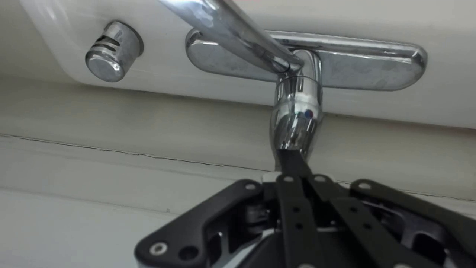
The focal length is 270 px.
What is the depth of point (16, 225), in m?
0.308
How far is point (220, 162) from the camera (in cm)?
36.1
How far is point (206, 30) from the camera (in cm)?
16.1
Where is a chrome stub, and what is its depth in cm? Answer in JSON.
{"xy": [112, 51], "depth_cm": 28.5}
